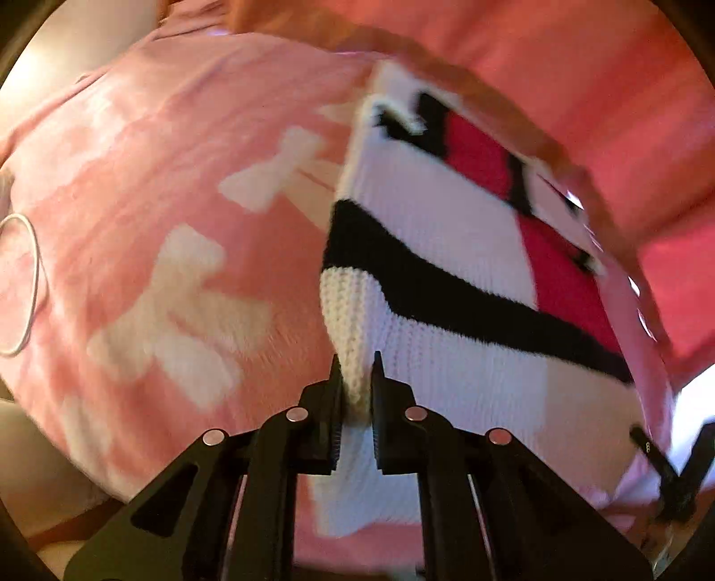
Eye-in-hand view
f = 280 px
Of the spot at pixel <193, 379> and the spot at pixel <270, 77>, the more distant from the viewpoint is the spot at pixel <270, 77>.
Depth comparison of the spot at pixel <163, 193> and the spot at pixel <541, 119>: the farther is the spot at pixel <541, 119>.
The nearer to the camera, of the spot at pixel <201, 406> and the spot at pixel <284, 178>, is the spot at pixel <201, 406>.
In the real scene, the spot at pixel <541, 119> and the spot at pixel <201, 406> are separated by 58.1 centimeters, point to point.
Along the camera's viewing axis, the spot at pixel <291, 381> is 13.7 centimeters out.
